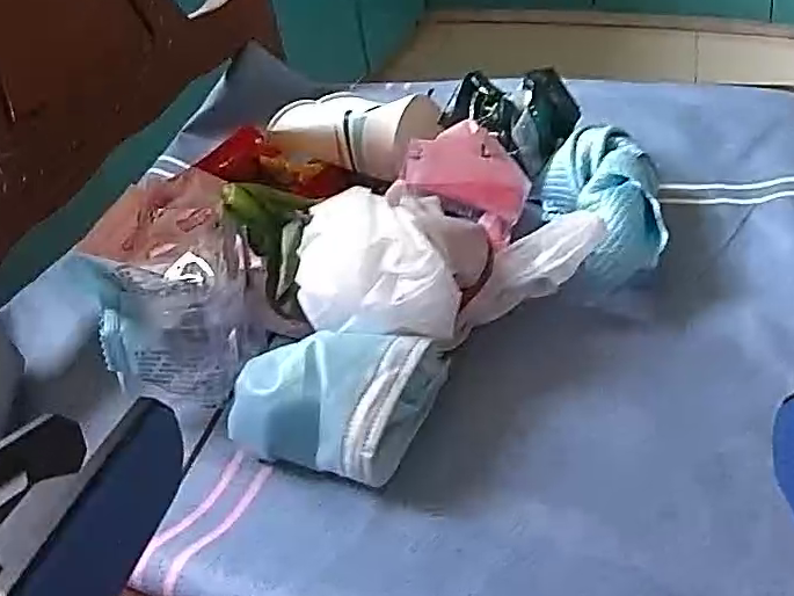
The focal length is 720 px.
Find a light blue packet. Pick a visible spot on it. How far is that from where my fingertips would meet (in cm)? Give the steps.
Where the fingertips would meet: at (490, 395), depth ≈ 12.9 cm
Light blue packet: at (335, 392), depth ≈ 23.6 cm
Forward = object depth − fingertip depth = 23.6 − 12.9 = 10.7 cm
Right of the fingertips ≈ -5.2 cm
Down from the fingertips ≈ 3.0 cm
Distance = √(forward² + right² + down²) = √(10.7² + (-5.2)² + 3.0²) = 12.3 cm
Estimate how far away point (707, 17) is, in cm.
159.7
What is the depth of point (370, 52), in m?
1.487
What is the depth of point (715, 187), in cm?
37.2
